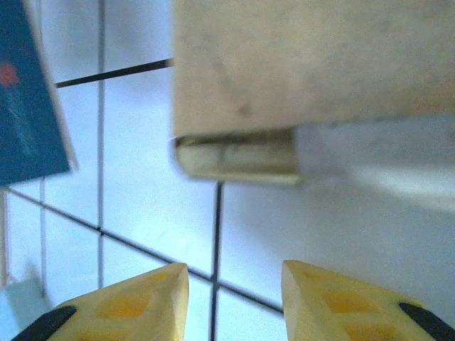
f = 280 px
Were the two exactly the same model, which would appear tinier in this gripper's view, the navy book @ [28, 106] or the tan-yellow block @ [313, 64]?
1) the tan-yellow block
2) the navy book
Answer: 2
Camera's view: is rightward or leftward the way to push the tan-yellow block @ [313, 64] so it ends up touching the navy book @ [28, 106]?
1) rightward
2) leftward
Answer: 2
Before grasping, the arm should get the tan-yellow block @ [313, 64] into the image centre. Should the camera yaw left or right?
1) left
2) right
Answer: 2
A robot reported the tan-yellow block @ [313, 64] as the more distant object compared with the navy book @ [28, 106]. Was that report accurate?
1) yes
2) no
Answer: 2
